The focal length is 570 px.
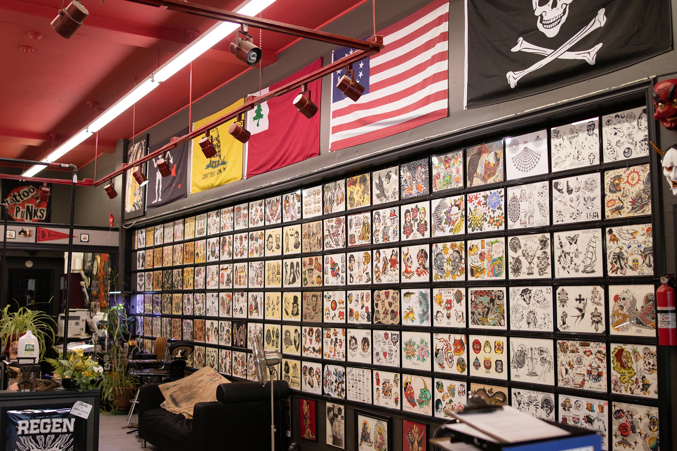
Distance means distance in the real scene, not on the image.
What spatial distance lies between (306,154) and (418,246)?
1.93m

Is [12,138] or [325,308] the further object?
[12,138]

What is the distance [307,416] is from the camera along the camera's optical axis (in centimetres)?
592

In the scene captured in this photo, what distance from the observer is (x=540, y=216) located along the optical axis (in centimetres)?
391

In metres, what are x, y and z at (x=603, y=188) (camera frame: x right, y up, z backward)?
(1.68, 0.23, -3.60)

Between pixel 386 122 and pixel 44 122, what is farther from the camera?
pixel 44 122

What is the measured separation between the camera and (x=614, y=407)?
11.3 ft

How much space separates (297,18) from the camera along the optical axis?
6.16m

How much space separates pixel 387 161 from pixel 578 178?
1.84 m

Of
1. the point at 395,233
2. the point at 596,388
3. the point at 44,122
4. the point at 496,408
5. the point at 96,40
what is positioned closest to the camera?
the point at 496,408

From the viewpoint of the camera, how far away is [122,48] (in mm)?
7191

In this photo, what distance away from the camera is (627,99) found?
11.3 feet

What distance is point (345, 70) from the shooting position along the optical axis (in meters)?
5.68

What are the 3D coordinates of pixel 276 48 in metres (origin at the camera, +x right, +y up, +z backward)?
(-0.74, 2.11, -6.75)

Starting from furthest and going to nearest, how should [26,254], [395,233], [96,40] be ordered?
[26,254]
[96,40]
[395,233]

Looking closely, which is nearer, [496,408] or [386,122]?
[496,408]

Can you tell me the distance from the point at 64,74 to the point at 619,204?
7455 millimetres

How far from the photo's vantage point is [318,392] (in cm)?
582

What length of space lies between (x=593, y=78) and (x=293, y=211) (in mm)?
3649

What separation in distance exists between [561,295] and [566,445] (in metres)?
2.39

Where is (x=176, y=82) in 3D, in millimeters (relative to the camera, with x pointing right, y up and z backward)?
(-2288, 2027, -8031)

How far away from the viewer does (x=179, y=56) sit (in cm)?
581

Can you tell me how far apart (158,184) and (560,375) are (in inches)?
307
